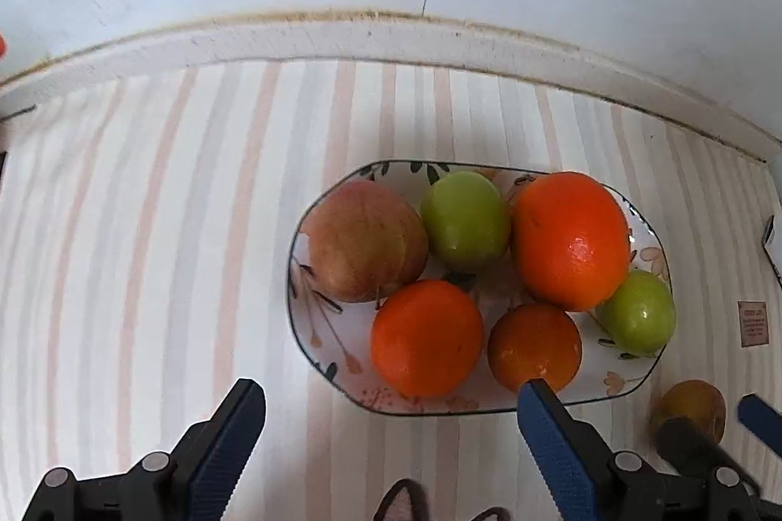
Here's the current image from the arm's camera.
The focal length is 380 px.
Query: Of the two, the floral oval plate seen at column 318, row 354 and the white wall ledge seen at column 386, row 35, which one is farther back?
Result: The white wall ledge
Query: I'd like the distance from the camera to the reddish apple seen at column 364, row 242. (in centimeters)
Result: 18.3 centimeters
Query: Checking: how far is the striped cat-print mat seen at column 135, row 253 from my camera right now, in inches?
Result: 9.3 inches
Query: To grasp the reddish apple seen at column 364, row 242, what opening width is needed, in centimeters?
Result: 6.3 centimeters
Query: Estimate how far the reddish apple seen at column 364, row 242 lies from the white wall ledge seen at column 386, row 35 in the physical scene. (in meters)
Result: 0.198 meters
